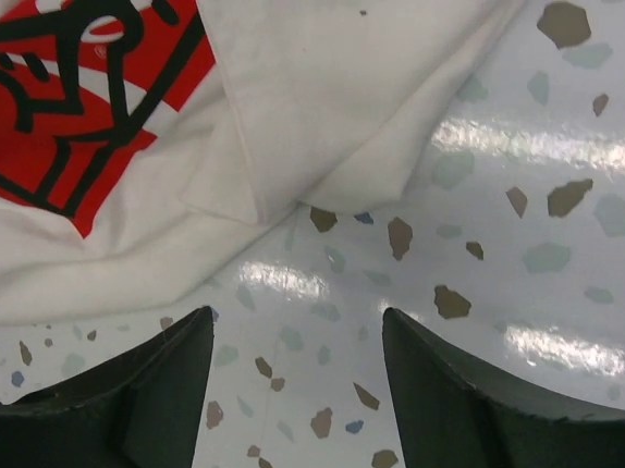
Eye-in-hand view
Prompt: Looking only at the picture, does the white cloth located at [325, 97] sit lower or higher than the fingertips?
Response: higher

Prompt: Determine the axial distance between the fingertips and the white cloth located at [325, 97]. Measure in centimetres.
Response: 9.0 cm

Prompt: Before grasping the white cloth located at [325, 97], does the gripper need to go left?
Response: nope

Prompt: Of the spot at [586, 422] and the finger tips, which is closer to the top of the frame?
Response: the finger tips

